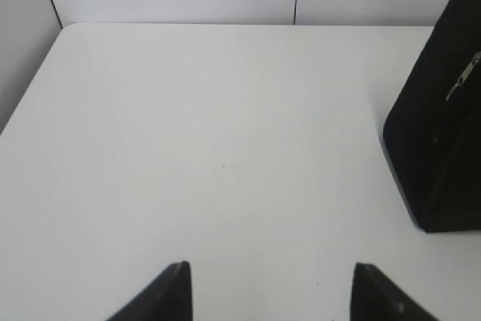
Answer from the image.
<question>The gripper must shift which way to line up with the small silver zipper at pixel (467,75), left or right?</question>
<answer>right</answer>
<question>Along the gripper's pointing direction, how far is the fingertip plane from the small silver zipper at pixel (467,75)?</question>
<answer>approximately 252 mm</answer>
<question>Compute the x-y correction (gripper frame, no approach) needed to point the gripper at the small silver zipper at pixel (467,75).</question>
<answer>right 165 mm, up 40 mm</answer>
